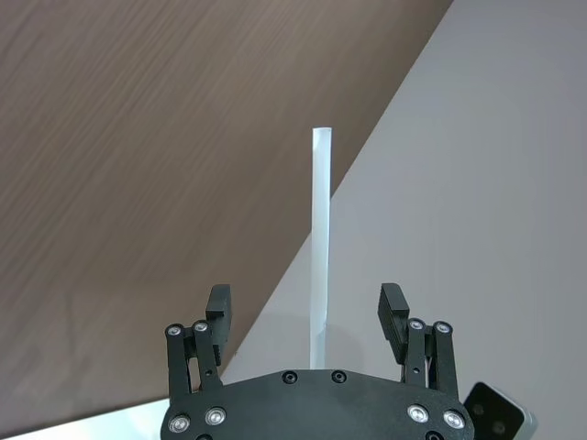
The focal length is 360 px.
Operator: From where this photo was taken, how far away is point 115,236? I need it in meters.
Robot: Depth: 0.379 meters.
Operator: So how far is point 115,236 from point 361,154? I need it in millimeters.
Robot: Around 608 millimeters, point to point.
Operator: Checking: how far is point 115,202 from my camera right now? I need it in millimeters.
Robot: Its depth is about 358 millimeters.
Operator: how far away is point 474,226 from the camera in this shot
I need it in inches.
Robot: Point 474,226 sits about 28.2 inches away.
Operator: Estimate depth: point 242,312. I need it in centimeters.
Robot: I'd estimate 74.2 centimeters.
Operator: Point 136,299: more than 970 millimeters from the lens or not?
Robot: no
